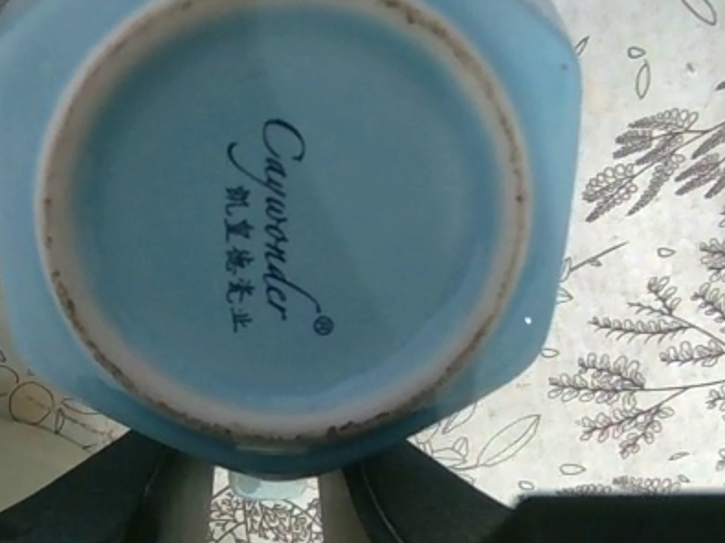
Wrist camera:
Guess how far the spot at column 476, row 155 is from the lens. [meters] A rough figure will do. around 0.08 meters
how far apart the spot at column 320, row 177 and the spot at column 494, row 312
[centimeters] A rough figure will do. around 2 centimeters
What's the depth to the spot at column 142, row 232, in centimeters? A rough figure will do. around 7 centimeters
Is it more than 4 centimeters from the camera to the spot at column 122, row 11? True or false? true
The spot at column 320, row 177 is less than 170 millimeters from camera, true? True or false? true
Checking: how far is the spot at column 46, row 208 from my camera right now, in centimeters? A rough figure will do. around 7 centimeters
